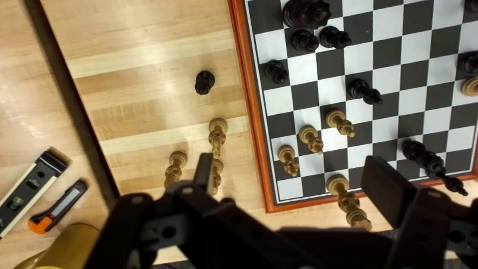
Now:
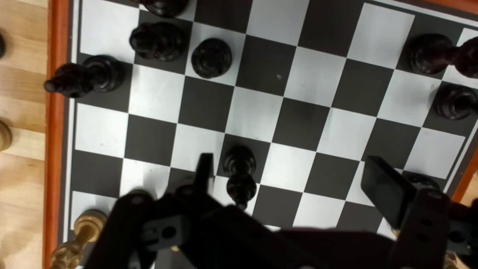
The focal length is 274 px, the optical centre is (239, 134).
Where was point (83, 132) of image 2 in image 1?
[269, 105]
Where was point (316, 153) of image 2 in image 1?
[401, 65]
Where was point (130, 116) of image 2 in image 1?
[291, 86]
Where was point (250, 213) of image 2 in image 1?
[371, 115]
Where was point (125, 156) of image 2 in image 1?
[294, 109]
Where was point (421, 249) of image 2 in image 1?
on the gripper
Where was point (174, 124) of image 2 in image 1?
[316, 81]
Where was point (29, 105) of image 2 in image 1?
[232, 103]
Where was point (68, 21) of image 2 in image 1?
[249, 50]
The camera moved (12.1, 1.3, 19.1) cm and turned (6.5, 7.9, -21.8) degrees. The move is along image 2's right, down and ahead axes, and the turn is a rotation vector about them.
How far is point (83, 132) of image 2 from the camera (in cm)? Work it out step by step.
Same point in image 1: (269, 105)
Lens distortion: small
With the camera's turn undone = (269, 105) rotated by (-6.5, -7.9, 21.8) degrees = (235, 142)
Disparity in x = 235 - 83 = 152 px
Pixels from centre = 235 - 239 = -4 px
Depth = (focal length * move right - pixels from centre * move ahead) / disparity = (274 * 12.1 - (-4) * 19.1) / 152 = (3315.4 - (-76.4)) / 152 = 3391.8 / 152 = 22.3 cm
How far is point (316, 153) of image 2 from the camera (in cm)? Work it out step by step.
Same point in image 1: (401, 65)
Lens distortion: small
With the camera's turn undone = (401, 65) rotated by (-6.5, -7.9, 21.8) degrees = (360, 153)
Disparity in x = 360 - 316 = 44 px
Pixels from centre = 360 - 239 = 121 px
Depth = (focal length * move right - pixels from centre * move ahead) / disparity = (274 * 12.1 - 121 * 19.1) / 44 = (3315.4 - 2311.1) / 44 = 1004.3 / 44 = 22.8 cm
